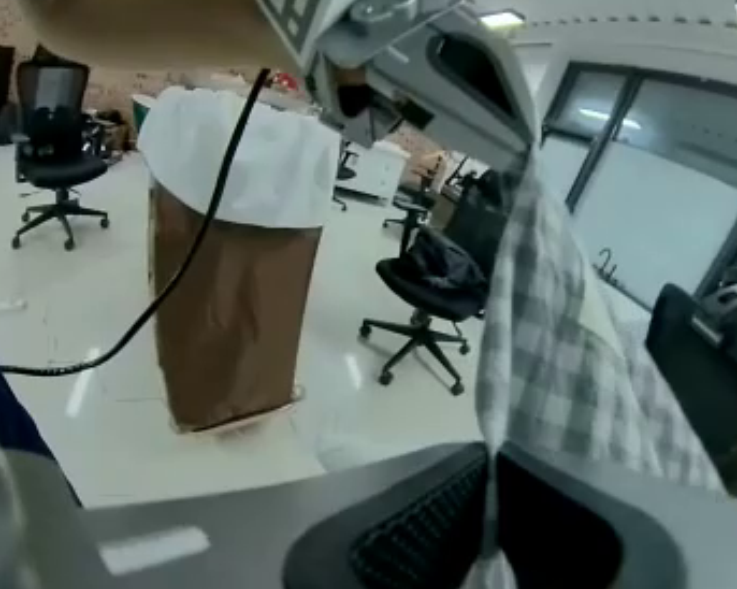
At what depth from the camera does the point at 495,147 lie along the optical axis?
0.159 m

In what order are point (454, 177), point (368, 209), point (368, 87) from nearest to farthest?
point (368, 87) < point (454, 177) < point (368, 209)

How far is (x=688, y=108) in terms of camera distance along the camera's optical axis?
5.257 feet

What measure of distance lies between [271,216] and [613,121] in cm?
335.4

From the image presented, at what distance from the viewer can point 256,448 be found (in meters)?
1.179

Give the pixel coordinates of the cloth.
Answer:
(551, 327)

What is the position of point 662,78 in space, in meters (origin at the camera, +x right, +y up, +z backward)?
(2.511, 2.101, -1.795)

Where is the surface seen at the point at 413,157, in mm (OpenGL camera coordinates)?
(543, 1902, -4356)

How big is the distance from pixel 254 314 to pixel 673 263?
2.820 metres

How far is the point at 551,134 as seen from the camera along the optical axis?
10.308 ft

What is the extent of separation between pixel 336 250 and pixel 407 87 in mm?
2637

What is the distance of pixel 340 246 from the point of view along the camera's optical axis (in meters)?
2.875

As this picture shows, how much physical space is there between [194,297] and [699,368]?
115.2 centimetres

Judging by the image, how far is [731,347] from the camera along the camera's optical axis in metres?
0.322

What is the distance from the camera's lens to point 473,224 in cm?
168.5

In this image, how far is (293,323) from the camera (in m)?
0.993

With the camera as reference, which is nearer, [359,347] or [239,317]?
[239,317]

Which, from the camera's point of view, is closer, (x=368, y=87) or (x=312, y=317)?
(x=368, y=87)
